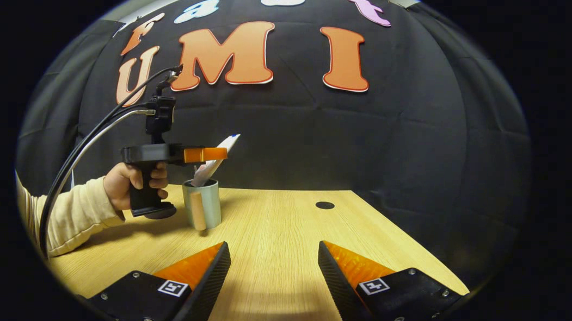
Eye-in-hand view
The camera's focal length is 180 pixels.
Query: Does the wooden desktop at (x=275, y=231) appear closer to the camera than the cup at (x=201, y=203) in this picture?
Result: Nope.
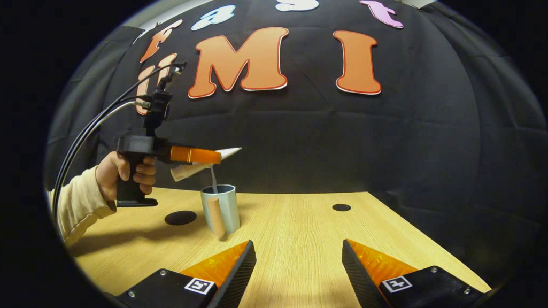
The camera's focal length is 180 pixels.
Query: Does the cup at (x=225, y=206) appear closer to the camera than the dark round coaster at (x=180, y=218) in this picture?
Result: Yep.
